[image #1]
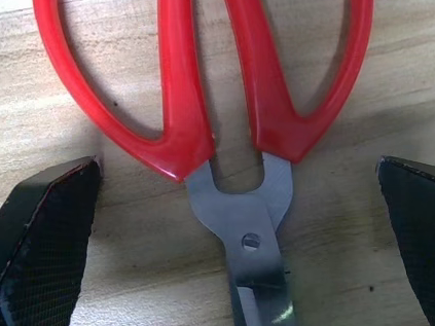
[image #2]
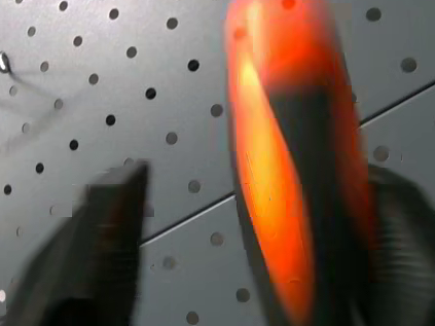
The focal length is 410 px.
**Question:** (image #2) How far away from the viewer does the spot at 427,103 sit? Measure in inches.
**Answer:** 6.3 in.

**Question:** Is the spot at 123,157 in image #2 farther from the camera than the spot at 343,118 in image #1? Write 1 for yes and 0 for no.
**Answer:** 1

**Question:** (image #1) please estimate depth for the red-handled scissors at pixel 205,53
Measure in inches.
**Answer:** 4.3 in.

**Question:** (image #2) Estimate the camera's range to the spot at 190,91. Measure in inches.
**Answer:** 7.7 in.

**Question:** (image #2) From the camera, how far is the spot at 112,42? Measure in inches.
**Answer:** 8.5 in.

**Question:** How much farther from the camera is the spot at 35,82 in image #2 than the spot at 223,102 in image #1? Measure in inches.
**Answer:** 4.9 in.

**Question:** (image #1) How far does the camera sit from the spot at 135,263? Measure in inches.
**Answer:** 4.0 in.

